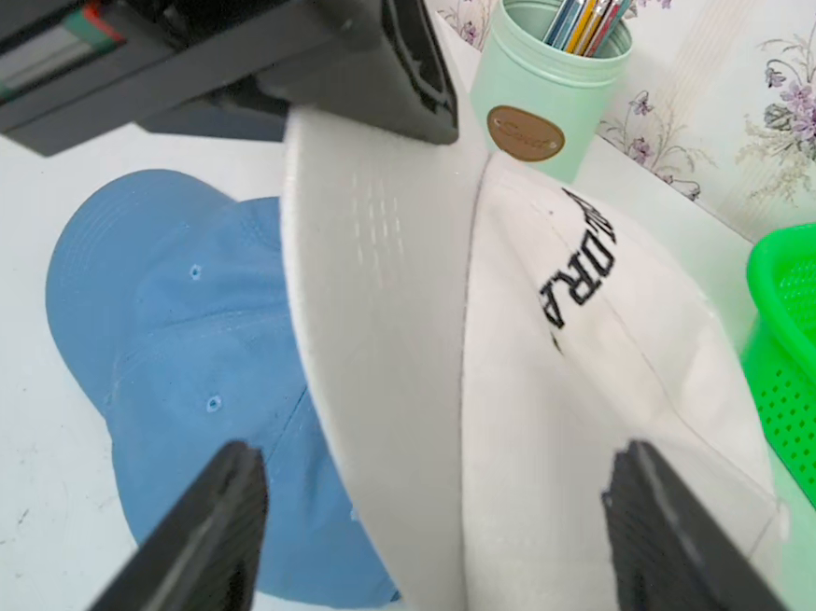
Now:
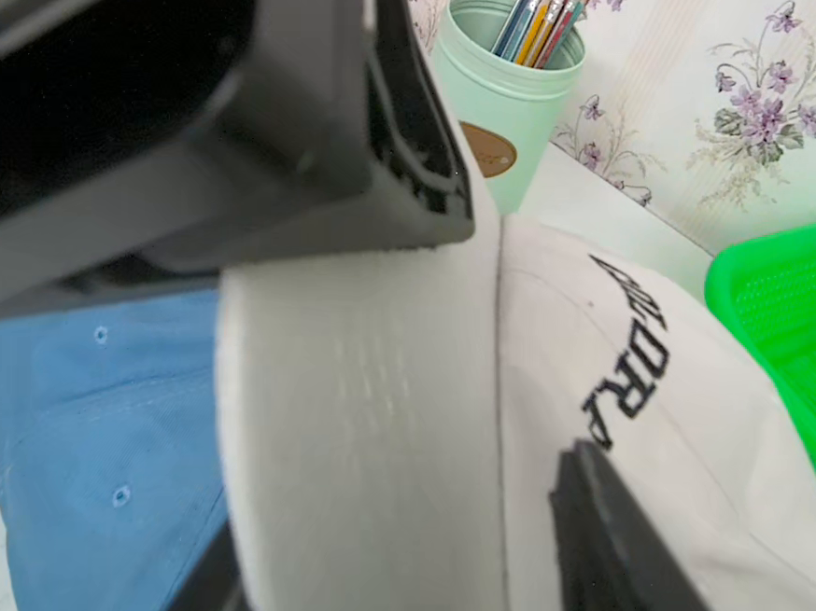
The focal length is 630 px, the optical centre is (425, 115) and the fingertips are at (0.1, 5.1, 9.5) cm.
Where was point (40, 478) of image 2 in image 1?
[145, 388]
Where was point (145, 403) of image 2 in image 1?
[232, 328]
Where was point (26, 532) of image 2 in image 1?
[130, 436]
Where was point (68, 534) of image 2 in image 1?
[167, 435]
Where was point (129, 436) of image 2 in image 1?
[219, 355]
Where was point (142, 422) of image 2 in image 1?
[230, 343]
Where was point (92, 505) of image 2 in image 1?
[188, 410]
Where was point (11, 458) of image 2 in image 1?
[119, 373]
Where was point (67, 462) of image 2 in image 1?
[168, 375]
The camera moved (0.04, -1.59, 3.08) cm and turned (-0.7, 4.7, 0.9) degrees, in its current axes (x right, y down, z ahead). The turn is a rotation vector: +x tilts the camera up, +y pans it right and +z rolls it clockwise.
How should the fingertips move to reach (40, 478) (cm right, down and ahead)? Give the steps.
Same point in image 1: (145, 388)
Lens distortion: small
With the camera's turn undone = (145, 388) rotated by (0.7, -4.7, -0.9) degrees = (87, 395)
Disparity in y = 395 − 478 = -83 px
Pixels from centre = 395 − 115 = 280 px
Depth = (focal length × move down − pixels from centre × move ahead) ÷ disparity = (630 × (-1.59) − 280 × 3.08) ÷ (-83) = (-1001.7 − 862.4) ÷ (-83) = -1864.1 ÷ (-83) = 22.5 cm
Right of the camera ≈ -13.9 cm
Down from the camera ≈ 12.2 cm
Offset = (right, down, depth) − fingertips = (-13.9, 12.2, 22.5) − (0.1, 5.1, 9.5) = (-14.0, 7.1, 13.0) cm
Between the fingers? no
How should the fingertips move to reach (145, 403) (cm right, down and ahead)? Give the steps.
Same point in image 1: (232, 328)
Lens distortion: small
With the camera's turn undone = (232, 328) rotated by (0.7, -4.7, -0.9) degrees = (178, 329)
Disparity in y = 329 − 403 = -74 px
Pixels from centre = 329 − 115 = 214 px
Depth = (focal length × move down − pixels from centre × move ahead) ÷ disparity = (630 × (-1.59) − 214 × 3.08) ÷ (-74) = (-1001.7 − 659.12) ÷ (-74) = -1660.82 ÷ (-74) = 22.4 cm
Right of the camera ≈ -10.0 cm
Down from the camera ≈ 9.6 cm
Offset = (right, down, depth) − fingertips = (-10.0, 9.6, 22.4) − (0.1, 5.1, 9.5) = (-10.1, 4.5, 12.9) cm
Between the fingers? no
